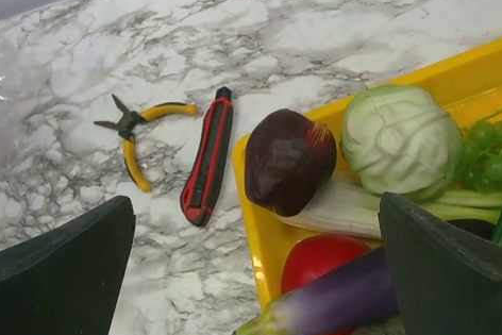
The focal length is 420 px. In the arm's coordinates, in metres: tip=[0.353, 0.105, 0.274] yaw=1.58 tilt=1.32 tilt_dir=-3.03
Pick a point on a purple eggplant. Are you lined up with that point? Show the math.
Purple eggplant: pixel (352, 296)
Where the gripper would land, going straight down: (348, 267)
Offset right in the image: about 0.003 m
Offset up in the image: about -0.019 m
Image right, in the arm's axes = (cos(yaw), sin(yaw)) = (cos(1.58), sin(1.58)) = (-0.009, 1.000)
Image up, in the arm's axes = (-sin(yaw), cos(yaw)) = (-1.000, -0.009)
Move = offset right * image right + offset up * image up = 0.003 * (-0.009, 1.000) + (-0.019) * (-1.000, -0.009) = (0.019, 0.003) m
Target = tip + move = (0.353, 0.105) + (0.019, 0.003) = (0.372, 0.108) m
Length of the move = sqrt(0.019^2 + 0.003^2) = 0.019 m
Lined up (within 0.02 m)? 0.019 < 0.02, so yes
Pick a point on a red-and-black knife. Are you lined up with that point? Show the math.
Red-and-black knife: pixel (199, 195)
Where the gripper would land, going straight down: (348, 267)
Offset right in the image: about -0.166 m
Offset up in the image: about 0.097 m
Image right, in the arm's axes = (cos(yaw), sin(yaw)) = (cos(1.58), sin(1.58)) = (-0.009, 1.000)
Image up, in the arm's axes = (-sin(yaw), cos(yaw)) = (-1.000, -0.009)
Move = offset right * image right + offset up * image up = -0.166 * (-0.009, 1.000) + 0.097 * (-1.000, -0.009) = (-0.096, -0.167) m
Target = tip + move = (0.353, 0.105) + (-0.096, -0.167) = (0.257, -0.062) m
Length of the move = sqrt((-0.096)^2 + (-0.167)^2) = 0.193 m
Lined up (within 0.02 m)? 0.193 >= 0.02, so no
